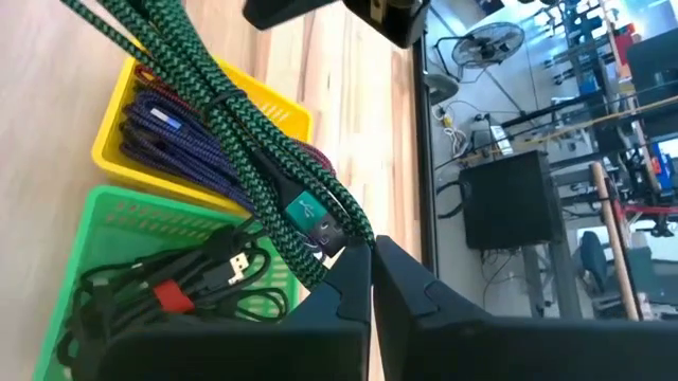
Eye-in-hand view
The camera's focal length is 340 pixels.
[request] Next, the distance between the green connector at (x=305, y=212) and the spot at pixel (x=129, y=80). [centimeters] Return JSON.
[reply] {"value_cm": 18.8}
[request] How far back from the spot at pixel (x=191, y=238) is the spot at pixel (x=609, y=57) along the optical axis? [centimeters] Return JSON.
[reply] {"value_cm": 238.3}
[request] Given 30 centimeters, is the spot at pixel (x=129, y=80) nearer the camera than that? Return JSON.
[reply] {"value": true}
[request] how far the spot at pixel (x=457, y=17) from the spot at pixel (x=17, y=87)
[centimeters] Return JSON.
[reply] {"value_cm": 364.1}
[request] Give the depth of the spot at pixel (x=457, y=17) relative to the camera. [centimeters] Return JSON.
[reply] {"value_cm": 321.2}
[request] At what distance from the camera does the spot at pixel (x=36, y=145) appear? [centimeters] Return JSON.
[reply] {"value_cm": 22.0}
[request] what is distance of the green connector at (x=305, y=212) to the camera
[centimeters] Return JSON.
[reply] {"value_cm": 11.0}
